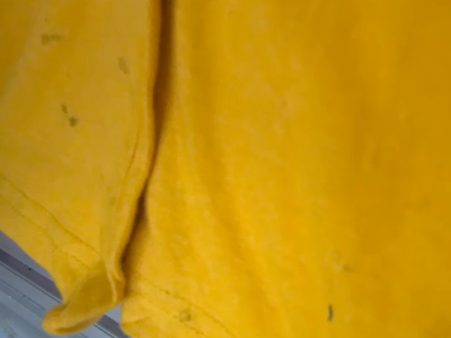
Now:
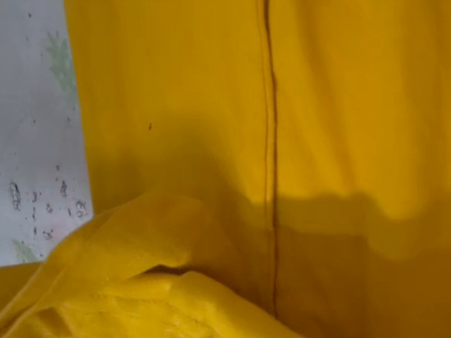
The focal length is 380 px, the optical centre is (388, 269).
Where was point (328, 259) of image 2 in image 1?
out of view
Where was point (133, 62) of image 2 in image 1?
out of view
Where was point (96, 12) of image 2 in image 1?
out of view
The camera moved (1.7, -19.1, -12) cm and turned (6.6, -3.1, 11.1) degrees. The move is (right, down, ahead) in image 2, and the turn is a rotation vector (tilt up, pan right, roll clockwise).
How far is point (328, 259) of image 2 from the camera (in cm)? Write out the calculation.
In image 1: out of view, so can't triangulate
Depth by eye ≈ 14.8 cm
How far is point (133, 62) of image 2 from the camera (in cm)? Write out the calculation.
In image 1: out of view, so can't triangulate
Depth by eye ≈ 16.6 cm
